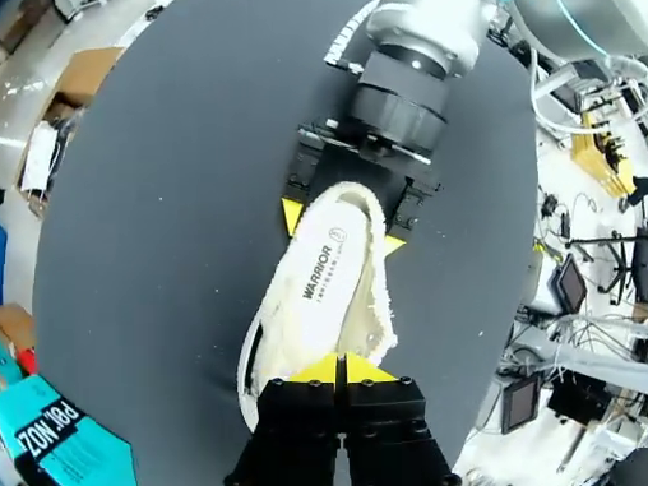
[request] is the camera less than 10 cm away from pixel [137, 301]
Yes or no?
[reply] No.
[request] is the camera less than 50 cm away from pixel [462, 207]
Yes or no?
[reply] Yes.
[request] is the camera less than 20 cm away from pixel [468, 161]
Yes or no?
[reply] No.
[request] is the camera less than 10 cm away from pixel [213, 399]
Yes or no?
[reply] No.
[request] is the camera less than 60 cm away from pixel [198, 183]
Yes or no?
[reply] Yes.
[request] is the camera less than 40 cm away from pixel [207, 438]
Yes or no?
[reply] Yes.
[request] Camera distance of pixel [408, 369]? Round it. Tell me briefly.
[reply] The depth is 27 cm.
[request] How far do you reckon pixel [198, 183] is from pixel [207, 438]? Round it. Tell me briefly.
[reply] That's roughly 29 cm.
